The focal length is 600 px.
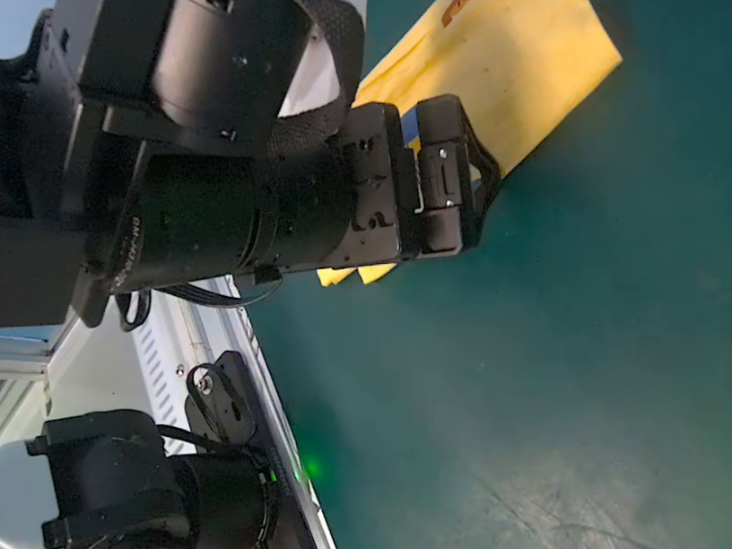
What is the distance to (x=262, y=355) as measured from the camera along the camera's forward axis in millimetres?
443

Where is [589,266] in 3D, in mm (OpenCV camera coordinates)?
(110, -4, 302)

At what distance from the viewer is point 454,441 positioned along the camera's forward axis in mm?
332

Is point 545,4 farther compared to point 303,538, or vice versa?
point 303,538

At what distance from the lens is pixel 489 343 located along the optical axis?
0.330 meters

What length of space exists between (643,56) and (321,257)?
0.187 meters

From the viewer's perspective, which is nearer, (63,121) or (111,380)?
(63,121)

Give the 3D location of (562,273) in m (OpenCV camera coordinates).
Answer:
(0.099, -0.001, 0.310)

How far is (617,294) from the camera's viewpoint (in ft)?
0.956

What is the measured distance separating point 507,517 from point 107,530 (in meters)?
0.206

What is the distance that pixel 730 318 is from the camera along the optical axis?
26.0 cm

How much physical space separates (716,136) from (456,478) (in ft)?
0.657

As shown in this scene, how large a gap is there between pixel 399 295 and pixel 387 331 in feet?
0.072

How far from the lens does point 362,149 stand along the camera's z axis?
0.836ft

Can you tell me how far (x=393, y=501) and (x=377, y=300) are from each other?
0.370ft

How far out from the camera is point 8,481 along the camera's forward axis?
1.002 ft

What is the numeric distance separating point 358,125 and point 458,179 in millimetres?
49

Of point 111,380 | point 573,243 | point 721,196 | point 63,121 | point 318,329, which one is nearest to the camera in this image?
point 63,121

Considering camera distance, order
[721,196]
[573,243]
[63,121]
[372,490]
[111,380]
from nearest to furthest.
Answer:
[63,121] → [721,196] → [573,243] → [372,490] → [111,380]

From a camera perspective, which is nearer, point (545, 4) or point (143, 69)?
point (143, 69)

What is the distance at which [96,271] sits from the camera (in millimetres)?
187

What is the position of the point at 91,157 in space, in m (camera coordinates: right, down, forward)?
(-0.077, -0.030, 0.166)

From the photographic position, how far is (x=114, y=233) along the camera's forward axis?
0.597 feet
